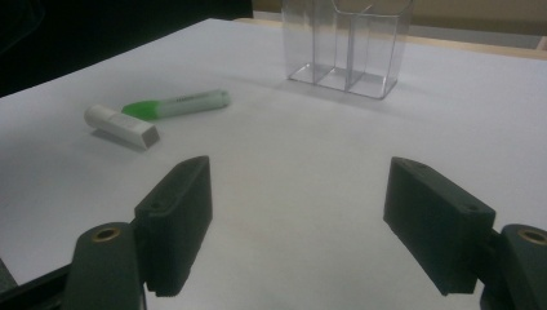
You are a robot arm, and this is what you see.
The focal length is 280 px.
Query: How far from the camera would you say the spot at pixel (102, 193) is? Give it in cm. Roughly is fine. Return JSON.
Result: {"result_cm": 23}
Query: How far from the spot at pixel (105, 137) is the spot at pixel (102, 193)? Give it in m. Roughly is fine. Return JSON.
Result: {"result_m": 0.09}
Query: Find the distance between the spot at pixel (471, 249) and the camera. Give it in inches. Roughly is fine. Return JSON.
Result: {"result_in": 3}
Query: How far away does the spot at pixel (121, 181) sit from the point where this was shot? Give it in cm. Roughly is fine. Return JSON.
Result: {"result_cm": 24}
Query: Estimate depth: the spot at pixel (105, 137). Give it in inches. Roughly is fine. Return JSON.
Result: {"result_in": 12}
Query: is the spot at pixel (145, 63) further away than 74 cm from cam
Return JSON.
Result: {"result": false}
